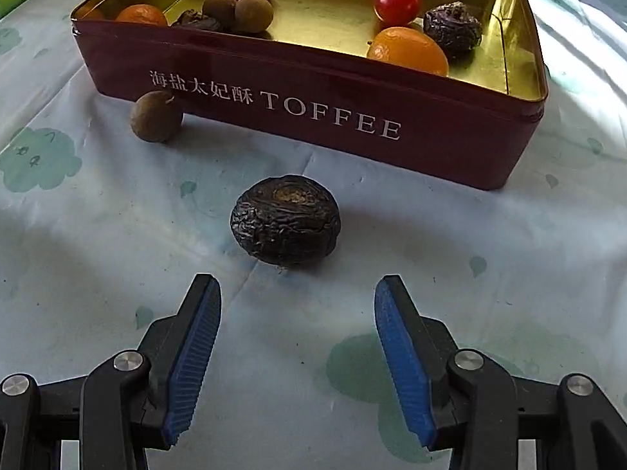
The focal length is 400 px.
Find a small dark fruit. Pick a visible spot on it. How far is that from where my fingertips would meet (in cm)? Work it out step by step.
Where the fingertips would meet: at (300, 291), depth ≈ 12.9 cm
Small dark fruit: at (157, 114), depth ≈ 17.0 cm
Forward = object depth - fingertip depth = 17.0 - 12.9 = 4.1 cm
Right of the fingertips ≈ -6.4 cm
Down from the fingertips ≈ -6.8 cm
Straight-line distance = √(forward² + right² + down²) = √(4.1² + (-6.4)² + (-6.8)²) = 10.2 cm
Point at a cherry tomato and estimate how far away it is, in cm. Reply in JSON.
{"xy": [397, 3], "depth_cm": 22.4}
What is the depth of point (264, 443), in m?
0.11
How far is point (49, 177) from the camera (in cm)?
17.3
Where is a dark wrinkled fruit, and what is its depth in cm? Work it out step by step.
Pixel: (286, 221)
Edges: (232, 232), (338, 211)
Apparent size = √((338 - 232)² + (232 - 211)²) = 108 px
True size ≈ 3.7 cm
Distance from the camera = focal length × true size / apparent size = 400 × 3.7 / 108 = 13.7 cm
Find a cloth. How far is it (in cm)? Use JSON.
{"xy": [75, 244], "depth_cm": 15.0}
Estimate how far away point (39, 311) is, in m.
0.13
